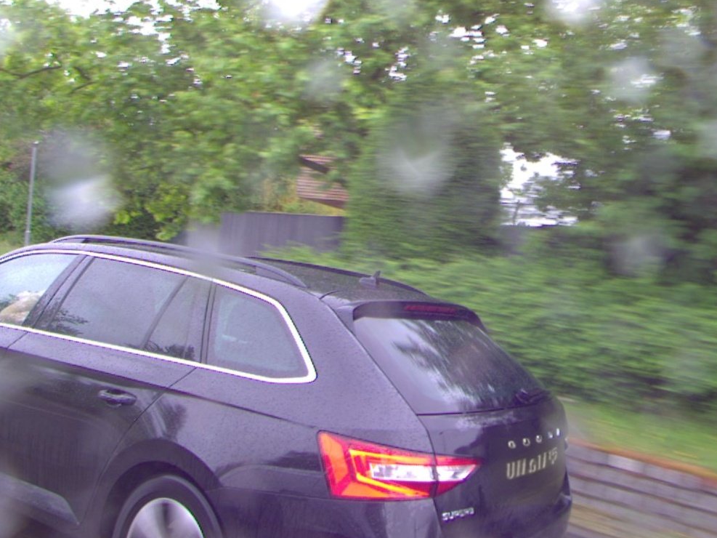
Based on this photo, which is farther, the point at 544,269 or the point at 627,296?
the point at 544,269

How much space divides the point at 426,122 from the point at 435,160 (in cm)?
51

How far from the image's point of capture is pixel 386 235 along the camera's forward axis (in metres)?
9.07

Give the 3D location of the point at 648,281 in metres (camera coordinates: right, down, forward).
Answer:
(2.71, 0.11, 6.43)

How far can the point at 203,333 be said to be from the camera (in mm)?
2999

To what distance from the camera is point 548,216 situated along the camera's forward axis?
867cm

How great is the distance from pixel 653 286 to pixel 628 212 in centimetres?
72

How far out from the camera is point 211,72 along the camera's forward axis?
396 inches

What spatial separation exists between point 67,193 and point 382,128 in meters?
23.6

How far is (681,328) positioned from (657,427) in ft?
2.86

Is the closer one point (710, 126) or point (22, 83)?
point (710, 126)

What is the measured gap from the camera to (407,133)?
9174mm

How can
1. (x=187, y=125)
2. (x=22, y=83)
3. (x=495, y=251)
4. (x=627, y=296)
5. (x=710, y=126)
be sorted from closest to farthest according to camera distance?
1. (x=710, y=126)
2. (x=627, y=296)
3. (x=495, y=251)
4. (x=187, y=125)
5. (x=22, y=83)

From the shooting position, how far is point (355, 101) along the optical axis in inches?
445

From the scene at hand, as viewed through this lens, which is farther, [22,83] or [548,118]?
[22,83]

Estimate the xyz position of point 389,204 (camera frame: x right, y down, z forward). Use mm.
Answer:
(419, -781, 9127)

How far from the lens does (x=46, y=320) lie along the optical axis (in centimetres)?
361

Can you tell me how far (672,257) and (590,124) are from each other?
1.63 meters

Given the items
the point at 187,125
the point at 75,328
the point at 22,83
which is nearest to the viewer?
the point at 75,328

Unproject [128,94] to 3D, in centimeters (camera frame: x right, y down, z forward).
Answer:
(-383, -284, 1277)

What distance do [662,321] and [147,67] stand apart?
31.9ft

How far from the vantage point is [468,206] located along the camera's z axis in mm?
8884

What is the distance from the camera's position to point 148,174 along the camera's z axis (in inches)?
721
